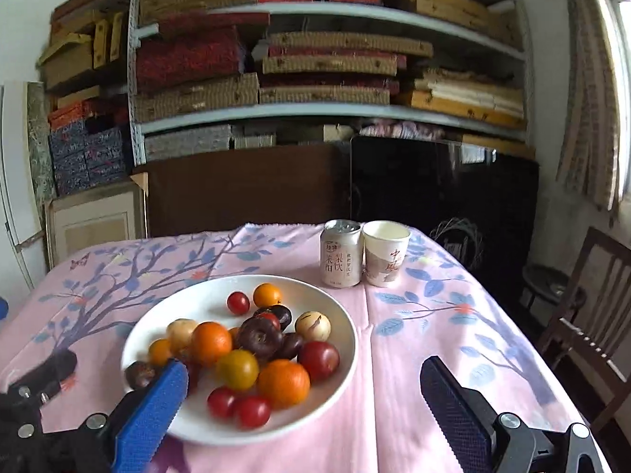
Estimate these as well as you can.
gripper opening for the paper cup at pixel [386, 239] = 59 mm.
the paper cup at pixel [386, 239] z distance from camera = 386 mm.
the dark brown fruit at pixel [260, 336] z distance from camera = 271 mm.
